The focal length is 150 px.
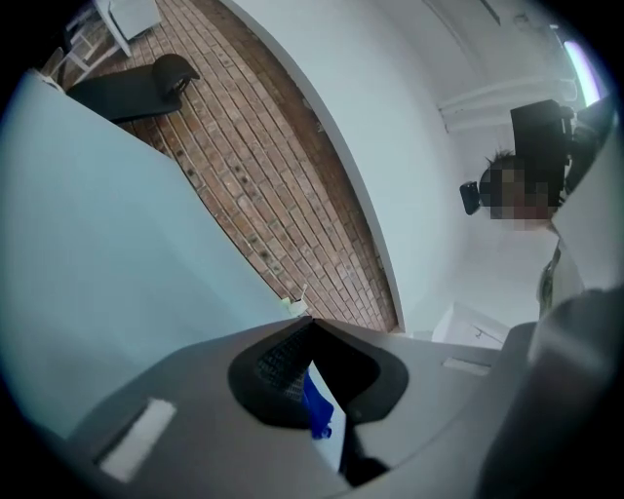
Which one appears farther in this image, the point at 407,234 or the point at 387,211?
the point at 407,234

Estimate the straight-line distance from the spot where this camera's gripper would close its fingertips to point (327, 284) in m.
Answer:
0.815

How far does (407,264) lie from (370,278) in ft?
0.925

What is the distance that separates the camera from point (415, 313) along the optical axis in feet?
4.065

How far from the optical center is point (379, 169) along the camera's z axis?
0.674 m

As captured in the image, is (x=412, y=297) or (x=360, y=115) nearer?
(x=360, y=115)

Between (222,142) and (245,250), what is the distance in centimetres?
51.3

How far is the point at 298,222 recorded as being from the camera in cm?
74.0

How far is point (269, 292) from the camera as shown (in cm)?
69.7

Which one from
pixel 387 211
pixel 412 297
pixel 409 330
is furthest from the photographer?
pixel 409 330

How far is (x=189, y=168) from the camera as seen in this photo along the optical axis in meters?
0.487

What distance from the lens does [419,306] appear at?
4.038 feet

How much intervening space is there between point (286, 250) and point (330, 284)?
0.364 metres

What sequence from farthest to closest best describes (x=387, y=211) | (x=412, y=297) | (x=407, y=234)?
(x=412, y=297)
(x=407, y=234)
(x=387, y=211)

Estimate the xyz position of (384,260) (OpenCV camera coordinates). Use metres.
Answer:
(0.494, 0.084, 0.936)

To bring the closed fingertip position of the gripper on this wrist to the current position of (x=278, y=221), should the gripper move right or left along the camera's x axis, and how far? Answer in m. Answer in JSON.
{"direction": "left", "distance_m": 0.169}

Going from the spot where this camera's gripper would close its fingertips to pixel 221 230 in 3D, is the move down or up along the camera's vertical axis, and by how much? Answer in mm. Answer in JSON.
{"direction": "up", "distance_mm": 133}

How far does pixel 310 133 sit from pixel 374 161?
0.359m

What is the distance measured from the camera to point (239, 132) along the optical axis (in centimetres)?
52.7

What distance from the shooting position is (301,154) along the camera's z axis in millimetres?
658

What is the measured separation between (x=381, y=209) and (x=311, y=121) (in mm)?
598

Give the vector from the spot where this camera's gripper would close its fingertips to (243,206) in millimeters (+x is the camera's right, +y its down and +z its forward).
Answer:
(-317, -245, 511)

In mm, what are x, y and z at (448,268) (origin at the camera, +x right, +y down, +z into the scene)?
(1551, 229, 1303)

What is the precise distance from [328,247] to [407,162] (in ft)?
2.362

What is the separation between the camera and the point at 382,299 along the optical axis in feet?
3.877

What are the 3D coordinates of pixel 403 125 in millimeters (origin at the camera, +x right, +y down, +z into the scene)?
(565, -761, 664)

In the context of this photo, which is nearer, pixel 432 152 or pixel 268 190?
pixel 268 190
